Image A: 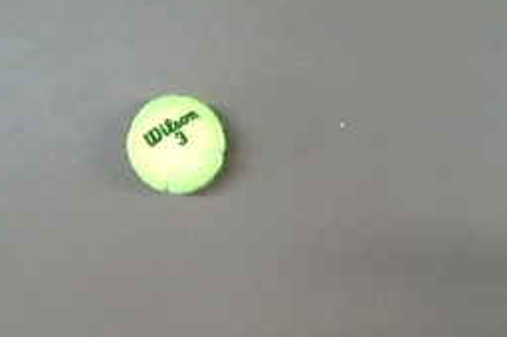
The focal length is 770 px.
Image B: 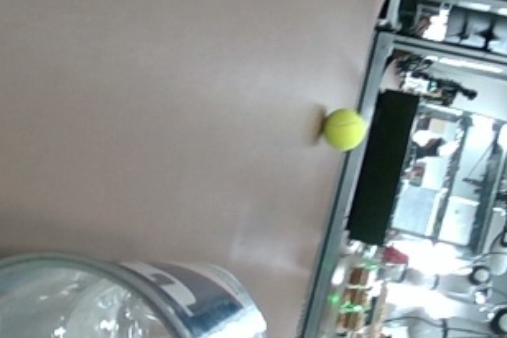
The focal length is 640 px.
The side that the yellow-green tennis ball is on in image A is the left.
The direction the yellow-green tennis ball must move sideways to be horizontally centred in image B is left.
